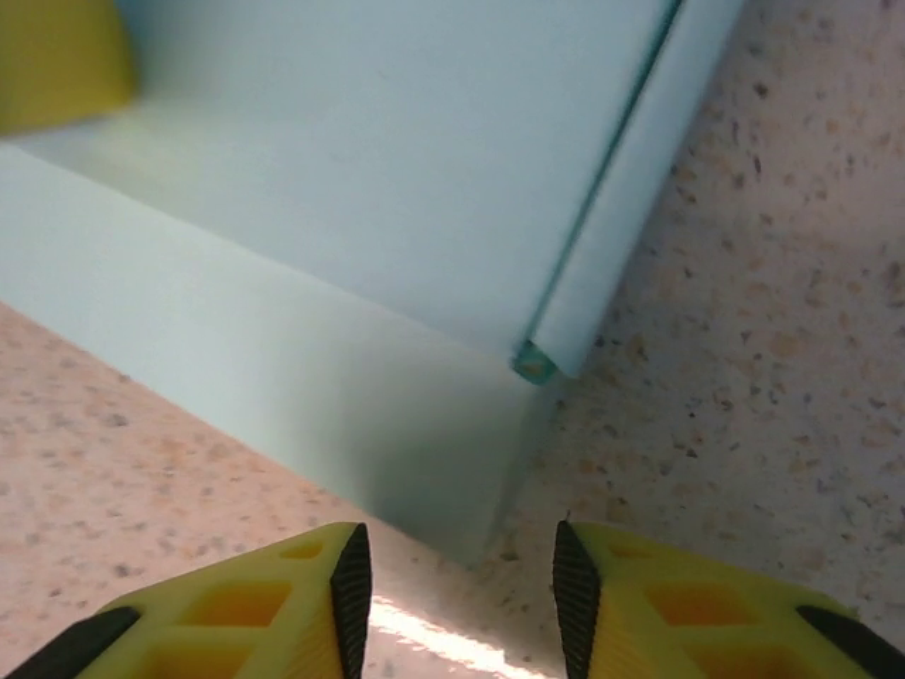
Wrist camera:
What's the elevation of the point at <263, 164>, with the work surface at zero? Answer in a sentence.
Its height is 3.0 centimetres.

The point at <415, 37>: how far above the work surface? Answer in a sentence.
It's 2.9 centimetres up.

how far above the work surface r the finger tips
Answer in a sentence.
I'd estimate 1.6 centimetres.

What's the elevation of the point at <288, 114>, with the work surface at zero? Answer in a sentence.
Its height is 3.0 centimetres.

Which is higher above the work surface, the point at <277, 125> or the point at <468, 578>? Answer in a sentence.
The point at <277, 125> is higher.

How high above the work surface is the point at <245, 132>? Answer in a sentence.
Its height is 3.0 centimetres.

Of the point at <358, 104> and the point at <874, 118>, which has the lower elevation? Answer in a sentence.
It's the point at <874, 118>.

